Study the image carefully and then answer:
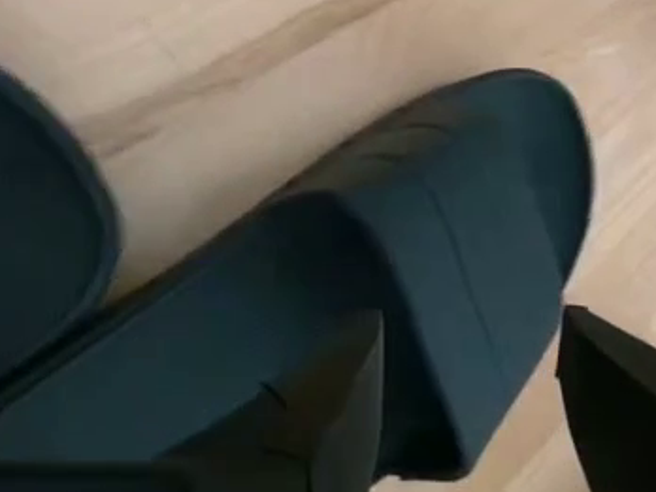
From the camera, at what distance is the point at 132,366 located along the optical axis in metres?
0.163

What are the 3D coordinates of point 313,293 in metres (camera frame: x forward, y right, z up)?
(0.177, -0.003, -0.013)

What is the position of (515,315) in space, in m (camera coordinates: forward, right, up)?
(0.173, 0.055, -0.020)

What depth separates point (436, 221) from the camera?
0.515 feet

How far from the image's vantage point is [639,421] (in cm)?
7.0

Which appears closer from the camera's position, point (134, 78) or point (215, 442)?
point (215, 442)

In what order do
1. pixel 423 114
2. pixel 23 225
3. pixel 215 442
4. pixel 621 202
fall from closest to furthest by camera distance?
pixel 215 442 < pixel 23 225 < pixel 423 114 < pixel 621 202

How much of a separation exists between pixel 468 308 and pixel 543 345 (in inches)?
1.42

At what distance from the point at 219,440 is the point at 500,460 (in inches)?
8.41

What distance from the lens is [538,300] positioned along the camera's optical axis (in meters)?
0.180

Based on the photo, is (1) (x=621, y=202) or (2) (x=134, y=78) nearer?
(2) (x=134, y=78)

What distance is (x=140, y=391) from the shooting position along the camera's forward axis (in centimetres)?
16.4

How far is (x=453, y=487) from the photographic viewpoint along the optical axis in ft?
0.777

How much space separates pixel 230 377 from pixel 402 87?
117 millimetres

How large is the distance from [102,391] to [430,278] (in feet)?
0.282

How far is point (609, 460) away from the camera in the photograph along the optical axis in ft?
0.259

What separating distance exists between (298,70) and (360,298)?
0.081 m

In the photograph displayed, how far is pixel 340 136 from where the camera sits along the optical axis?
0.209 metres

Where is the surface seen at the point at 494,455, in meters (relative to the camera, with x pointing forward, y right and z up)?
(0.247, 0.069, -0.086)

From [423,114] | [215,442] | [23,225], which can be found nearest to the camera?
[215,442]

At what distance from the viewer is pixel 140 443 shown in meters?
0.164

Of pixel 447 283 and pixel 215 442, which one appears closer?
pixel 215 442

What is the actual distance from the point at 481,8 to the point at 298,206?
0.427 feet
